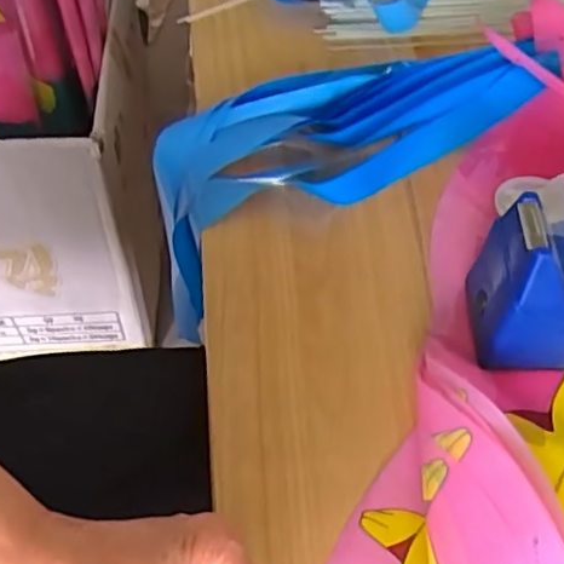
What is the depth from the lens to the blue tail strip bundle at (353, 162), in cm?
53.6
